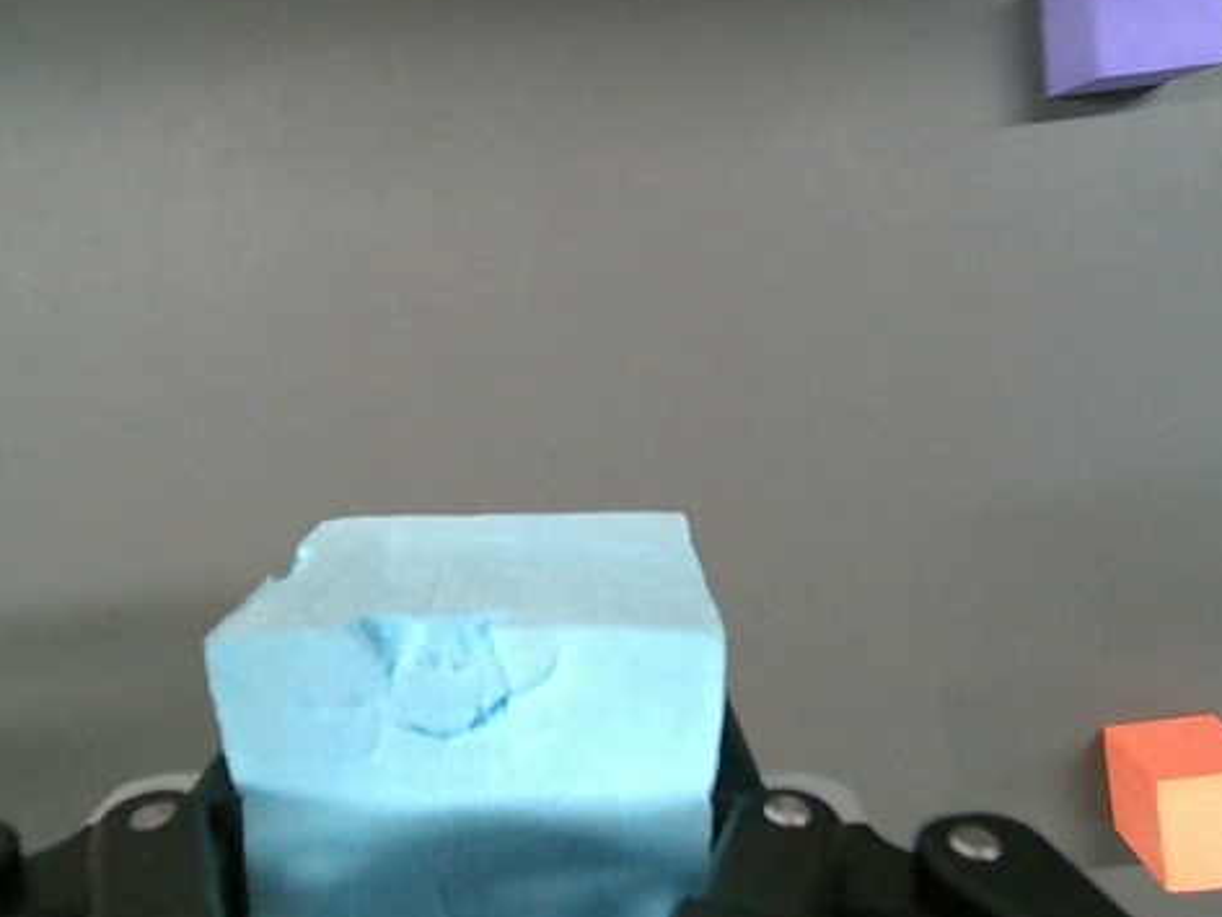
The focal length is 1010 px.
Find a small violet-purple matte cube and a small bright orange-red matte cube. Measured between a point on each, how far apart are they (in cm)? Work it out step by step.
Small violet-purple matte cube: at (1137, 14), depth: about 46.9 cm
Small bright orange-red matte cube: at (1197, 804), depth: about 50.8 cm
Offset across the image: about 39.4 cm
Depth offset = 50.8 - 46.9 = 3.9 cm
Distance = sqrt(offset across the image^2 + depth offset^2) = sqrt(39.4^2 + 3.9^2) = 39.6 cm
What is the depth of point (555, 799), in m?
0.13
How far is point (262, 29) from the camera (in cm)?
56.4
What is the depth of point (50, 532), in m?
0.61
